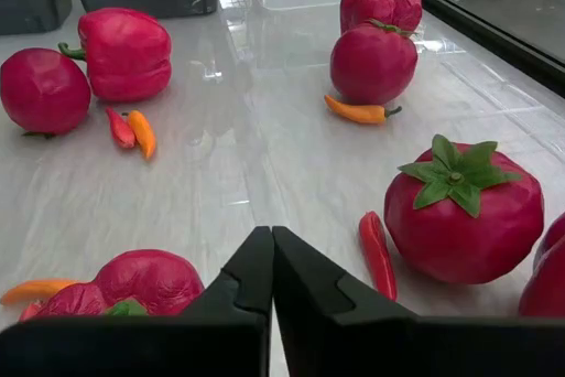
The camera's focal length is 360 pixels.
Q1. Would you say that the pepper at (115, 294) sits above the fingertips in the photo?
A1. No

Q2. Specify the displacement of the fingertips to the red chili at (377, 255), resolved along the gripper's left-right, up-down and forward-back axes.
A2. 6.5 cm to the right, then 5.0 cm down, then 7.0 cm forward

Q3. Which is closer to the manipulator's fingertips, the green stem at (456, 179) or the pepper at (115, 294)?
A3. The pepper

